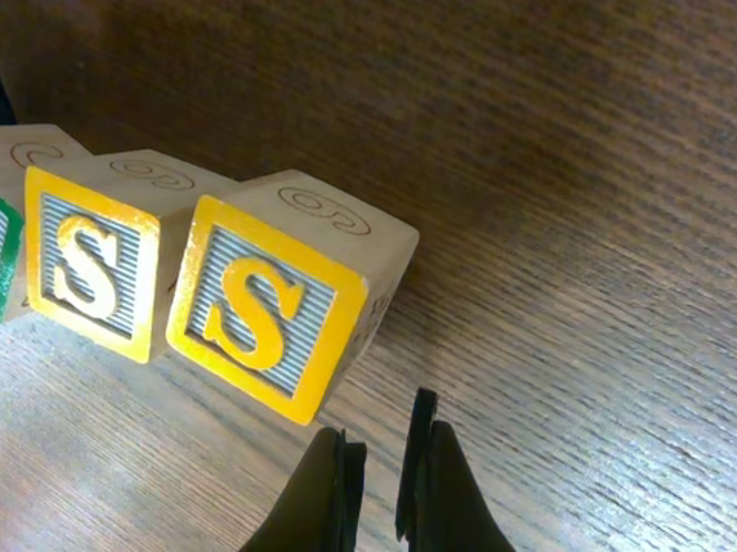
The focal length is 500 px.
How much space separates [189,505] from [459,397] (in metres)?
0.095

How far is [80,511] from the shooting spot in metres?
0.170

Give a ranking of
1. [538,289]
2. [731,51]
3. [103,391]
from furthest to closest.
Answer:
1. [103,391]
2. [538,289]
3. [731,51]

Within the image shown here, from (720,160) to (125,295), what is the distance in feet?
0.334

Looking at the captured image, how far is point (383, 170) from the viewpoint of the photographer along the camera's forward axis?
0.097 metres

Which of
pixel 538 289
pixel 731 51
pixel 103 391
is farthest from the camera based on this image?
pixel 103 391

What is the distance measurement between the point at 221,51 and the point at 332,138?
1.14 inches

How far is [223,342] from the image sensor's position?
82mm

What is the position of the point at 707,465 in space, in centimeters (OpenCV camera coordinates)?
(6.4, 3.6, 9.6)

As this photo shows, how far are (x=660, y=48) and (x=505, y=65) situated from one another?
0.075 feet

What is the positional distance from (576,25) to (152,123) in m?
0.087

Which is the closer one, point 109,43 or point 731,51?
point 731,51

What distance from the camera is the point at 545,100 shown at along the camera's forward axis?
0.276ft

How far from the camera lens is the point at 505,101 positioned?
8.6 cm

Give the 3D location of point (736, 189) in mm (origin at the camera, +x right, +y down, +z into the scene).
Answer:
(58, -14, 81)

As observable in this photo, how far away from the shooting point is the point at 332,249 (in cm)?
7.5

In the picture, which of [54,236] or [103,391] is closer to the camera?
[54,236]

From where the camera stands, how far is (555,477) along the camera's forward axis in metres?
0.107

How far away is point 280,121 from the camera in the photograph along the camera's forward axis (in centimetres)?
10.0

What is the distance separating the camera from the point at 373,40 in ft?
0.293

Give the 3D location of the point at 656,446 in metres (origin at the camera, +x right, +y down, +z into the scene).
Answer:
(0.056, 0.033, 0.097)

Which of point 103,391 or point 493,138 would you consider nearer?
point 493,138

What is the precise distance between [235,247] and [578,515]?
0.092 meters
